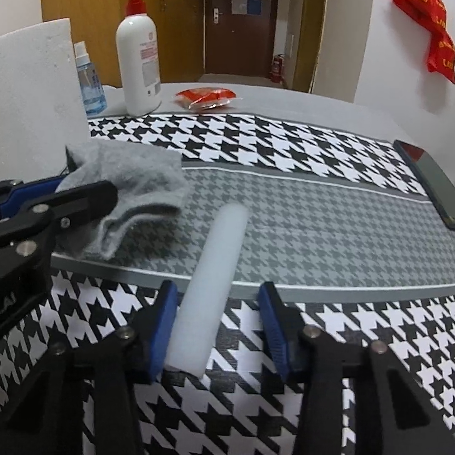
- In this photo, would you say the white foam cylinder at (198, 316) is down or up from the small red packet at (201, 98)?
- Down
- Fingers open to 1cm. Is the white foam cylinder at (198, 316) too wide for them? (Y/N)
- Y
- If the black-and-white houndstooth cloth at (248, 140) is your reference, is the white foam cylinder at (198, 316) up or down in this image?
- Down
- With the black-and-white houndstooth cloth at (248, 140) as the destination, does the white foam cylinder at (198, 316) travel closer to the camera or farther from the camera?
- Farther
- Relative to the camera, is the white foam cylinder at (198, 316) closer or farther than the small red packet at (201, 98)?
- Closer
